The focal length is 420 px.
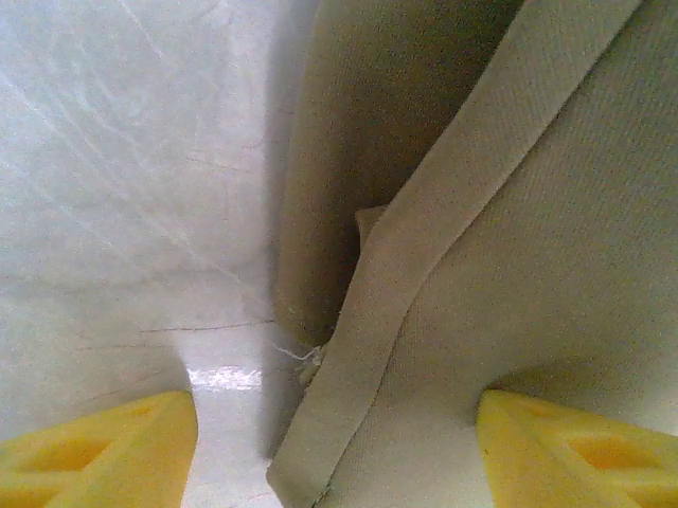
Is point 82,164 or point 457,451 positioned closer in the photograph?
point 82,164

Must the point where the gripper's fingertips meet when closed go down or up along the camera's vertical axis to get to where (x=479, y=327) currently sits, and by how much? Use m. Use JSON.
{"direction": "up", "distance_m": 0.021}

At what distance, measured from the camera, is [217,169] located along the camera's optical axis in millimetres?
80

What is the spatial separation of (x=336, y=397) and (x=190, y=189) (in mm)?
54

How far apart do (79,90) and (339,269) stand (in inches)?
2.26

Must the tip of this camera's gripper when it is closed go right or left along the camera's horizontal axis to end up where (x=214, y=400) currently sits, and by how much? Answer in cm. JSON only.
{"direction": "left", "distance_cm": 2.9}

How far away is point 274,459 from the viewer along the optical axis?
10.6cm

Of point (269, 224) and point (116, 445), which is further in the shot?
point (269, 224)

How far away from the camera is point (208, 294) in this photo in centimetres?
8.9

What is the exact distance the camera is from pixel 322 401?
0.094 m

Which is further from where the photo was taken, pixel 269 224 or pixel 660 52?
pixel 269 224

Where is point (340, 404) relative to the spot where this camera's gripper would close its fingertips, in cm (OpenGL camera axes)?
(0.1, 0.2, 0.0)

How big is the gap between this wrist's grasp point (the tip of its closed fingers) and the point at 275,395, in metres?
0.020

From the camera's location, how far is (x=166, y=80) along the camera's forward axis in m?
0.072

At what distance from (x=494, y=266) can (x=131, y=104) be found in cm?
7.0

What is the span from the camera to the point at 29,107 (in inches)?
2.58

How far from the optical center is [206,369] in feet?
0.312

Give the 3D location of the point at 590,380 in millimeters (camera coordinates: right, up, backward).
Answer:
(54, -26, -86)

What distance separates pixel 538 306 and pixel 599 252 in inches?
0.56

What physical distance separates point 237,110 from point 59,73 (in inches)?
1.12

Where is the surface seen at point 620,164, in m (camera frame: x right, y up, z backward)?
(0.047, 0.015, -0.067)

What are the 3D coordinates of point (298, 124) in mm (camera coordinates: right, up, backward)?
(-7, 25, -79)

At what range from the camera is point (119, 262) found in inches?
3.12

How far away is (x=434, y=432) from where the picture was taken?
9.6 cm
